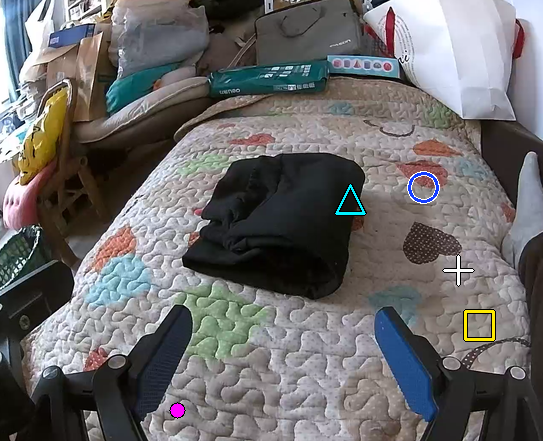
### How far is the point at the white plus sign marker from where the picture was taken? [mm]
238

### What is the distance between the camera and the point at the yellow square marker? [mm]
181

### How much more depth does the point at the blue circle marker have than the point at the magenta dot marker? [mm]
192

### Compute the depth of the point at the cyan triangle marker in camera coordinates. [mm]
262

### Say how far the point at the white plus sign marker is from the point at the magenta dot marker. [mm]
317

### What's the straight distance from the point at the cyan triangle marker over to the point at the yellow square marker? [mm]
192

